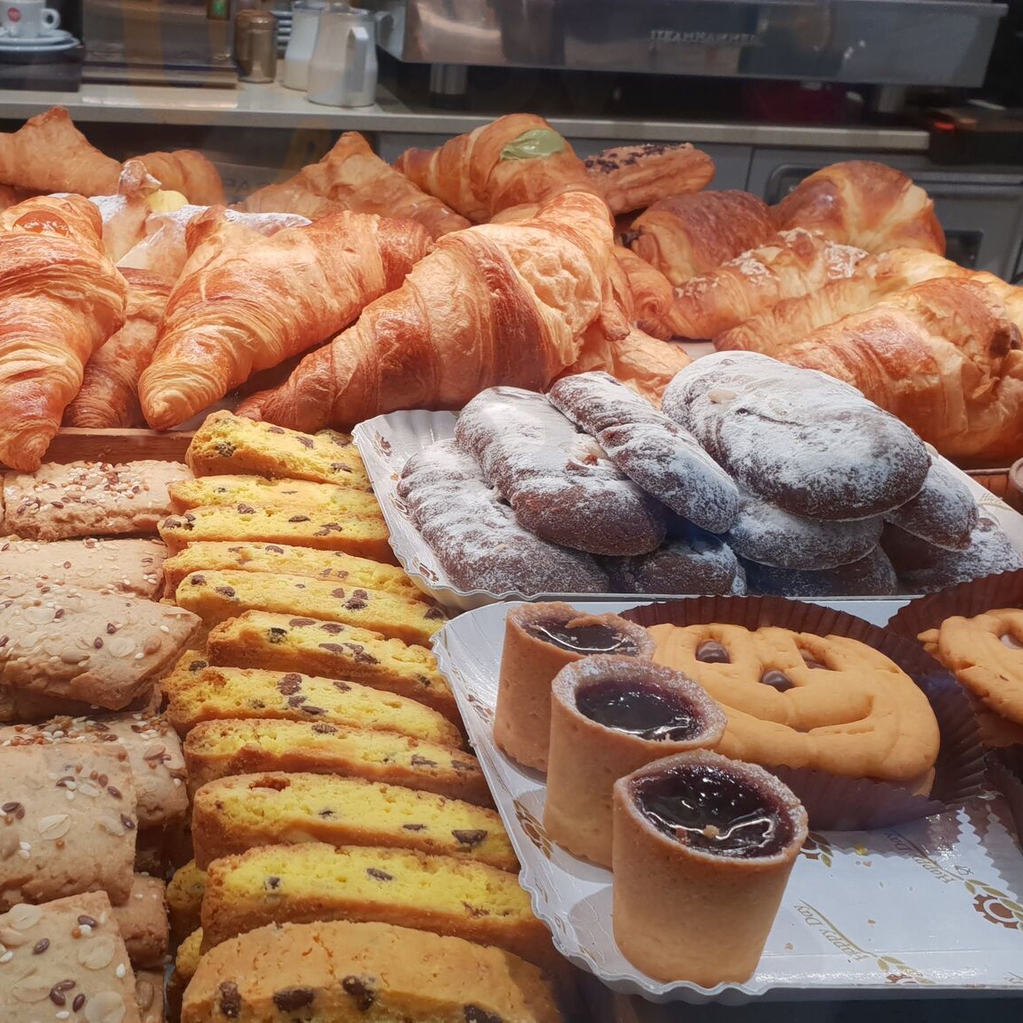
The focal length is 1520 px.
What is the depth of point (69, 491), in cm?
60.3
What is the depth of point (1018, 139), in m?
0.874
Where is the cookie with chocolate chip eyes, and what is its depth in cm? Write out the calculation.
Position in the image: (810, 699)
Endpoints: (649, 631), (939, 749)
Apparent size = sqrt((939 - 649)^2 + (749 - 631)^2) = 313 px
True size ≈ 9.0 cm
Depth = focal length * true size / apparent size = 1520 * 9.0 / 313 = 43.7 cm
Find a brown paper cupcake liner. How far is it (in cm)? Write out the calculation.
Position in the image: (911, 659)
Endpoints: (702, 595), (975, 804)
Apparent size = sqrt((975 - 702)^2 + (804 - 595)^2) = 344 px
True size ≈ 10.1 cm
Depth = focal length * true size / apparent size = 1520 * 10.1 / 344 = 44.6 cm
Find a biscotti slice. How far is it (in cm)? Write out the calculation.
Position in the image: (361, 988)
Endpoints: (188, 988), (552, 992)
Apparent size = sqrt((552 - 188)^2 + (992 - 988)^2) = 364 px
True size ≈ 8.9 cm
Depth = focal length * true size / apparent size = 1520 * 8.9 / 364 = 37.2 cm
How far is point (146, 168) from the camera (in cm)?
79.3
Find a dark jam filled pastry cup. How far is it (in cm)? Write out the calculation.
Position in the image: (700, 866)
Endpoints: (679, 979), (722, 757)
Apparent size = sqrt((722 - 679)^2 + (979 - 757)^2) = 226 px
True size ≈ 5.3 cm
Depth = focal length * true size / apparent size = 1520 * 5.3 / 226 = 35.6 cm
